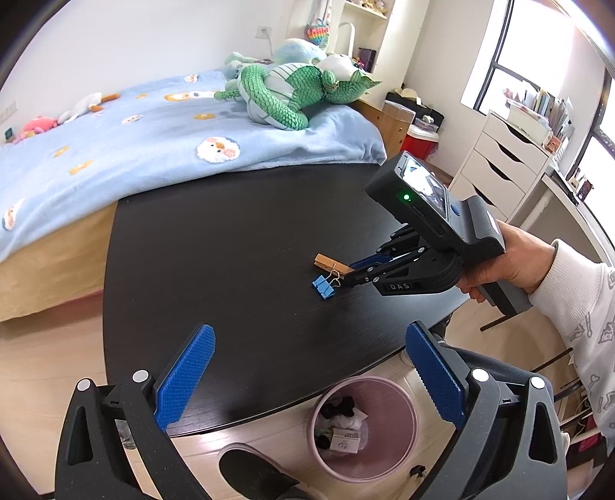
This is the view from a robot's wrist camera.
[INFO] lens-to-point at (413,77) distance: 52.2 inches.
[INFO] lens-to-point at (486,163) distance: 30.4 inches.
[INFO] lens-to-point at (465,247) distance: 5.9 inches.
[INFO] lens-to-point at (254,438) distance: 17.2 inches.
[INFO] lens-to-point at (297,424) distance: 19.0 inches.
[INFO] lens-to-point at (341,217) distance: 15.0 inches.
